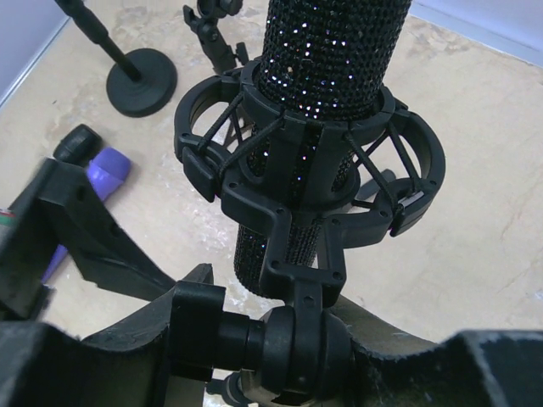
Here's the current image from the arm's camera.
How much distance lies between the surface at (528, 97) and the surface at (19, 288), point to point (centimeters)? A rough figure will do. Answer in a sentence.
The surface at (19, 288) lies at a distance from the surface at (528, 97) of about 54 cm.
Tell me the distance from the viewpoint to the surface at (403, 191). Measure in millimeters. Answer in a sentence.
The distance from the camera to the surface at (403, 191) is 143 mm.
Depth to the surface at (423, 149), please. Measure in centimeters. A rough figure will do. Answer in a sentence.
The range from the camera to the surface at (423, 149) is 16 cm.
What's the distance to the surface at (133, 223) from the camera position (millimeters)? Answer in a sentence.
The estimated depth of the surface at (133, 223) from the camera is 496 mm.
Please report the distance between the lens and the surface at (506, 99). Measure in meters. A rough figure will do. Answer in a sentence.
The surface at (506, 99) sits 0.46 m from the camera.
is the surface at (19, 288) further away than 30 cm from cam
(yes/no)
no
